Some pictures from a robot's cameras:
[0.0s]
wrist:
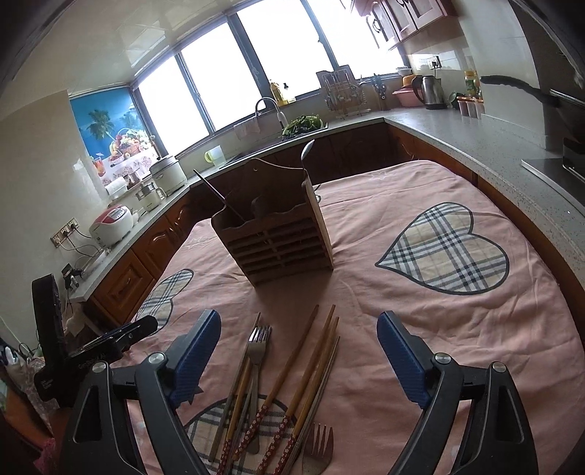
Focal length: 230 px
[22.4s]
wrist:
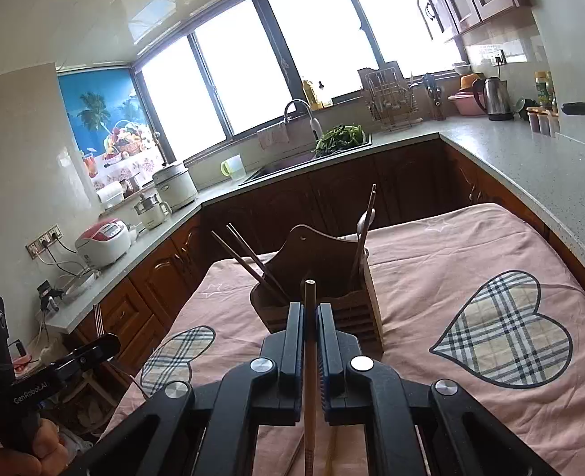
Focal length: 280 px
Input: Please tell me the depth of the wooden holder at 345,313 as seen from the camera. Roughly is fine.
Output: about 0.32m
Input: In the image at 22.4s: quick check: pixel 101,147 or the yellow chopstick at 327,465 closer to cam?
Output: the yellow chopstick at 327,465
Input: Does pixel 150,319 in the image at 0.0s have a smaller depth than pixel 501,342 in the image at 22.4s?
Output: yes
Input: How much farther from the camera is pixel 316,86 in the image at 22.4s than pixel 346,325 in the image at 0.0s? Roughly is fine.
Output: 1.46m
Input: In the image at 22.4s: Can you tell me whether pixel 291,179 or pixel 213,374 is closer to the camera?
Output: pixel 213,374
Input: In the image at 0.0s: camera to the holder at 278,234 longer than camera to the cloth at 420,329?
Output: yes
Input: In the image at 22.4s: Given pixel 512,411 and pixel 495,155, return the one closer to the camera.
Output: pixel 512,411
